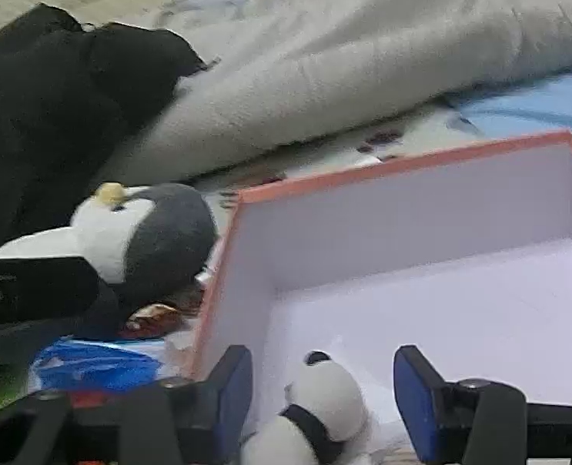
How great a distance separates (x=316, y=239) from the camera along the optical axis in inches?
20.91

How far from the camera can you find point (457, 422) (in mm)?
93

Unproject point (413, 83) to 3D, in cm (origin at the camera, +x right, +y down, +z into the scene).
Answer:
(17.3, -20.4, 75.2)

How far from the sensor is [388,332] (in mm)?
482

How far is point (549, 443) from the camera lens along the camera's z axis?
0.081 meters

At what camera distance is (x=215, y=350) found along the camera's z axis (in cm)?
38.9

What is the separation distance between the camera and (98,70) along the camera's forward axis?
67.1cm

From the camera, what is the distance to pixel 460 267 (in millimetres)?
522

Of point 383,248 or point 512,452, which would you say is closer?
point 512,452

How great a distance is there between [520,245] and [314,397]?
0.274 meters

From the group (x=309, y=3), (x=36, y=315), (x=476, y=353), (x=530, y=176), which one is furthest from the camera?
(x=309, y=3)

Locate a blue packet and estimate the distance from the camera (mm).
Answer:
(97, 366), 470 mm

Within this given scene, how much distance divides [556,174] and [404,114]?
369 mm

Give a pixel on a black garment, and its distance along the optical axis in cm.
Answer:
[5,124], 69.7 cm

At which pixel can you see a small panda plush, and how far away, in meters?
(312, 432), 0.352 meters

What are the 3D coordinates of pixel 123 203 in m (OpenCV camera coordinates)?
(-0.170, -0.030, 0.580)

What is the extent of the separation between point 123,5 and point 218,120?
1.415 m

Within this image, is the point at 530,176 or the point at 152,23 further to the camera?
the point at 152,23

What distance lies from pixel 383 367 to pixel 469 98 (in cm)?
50.5

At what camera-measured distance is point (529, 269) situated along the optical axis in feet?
1.615
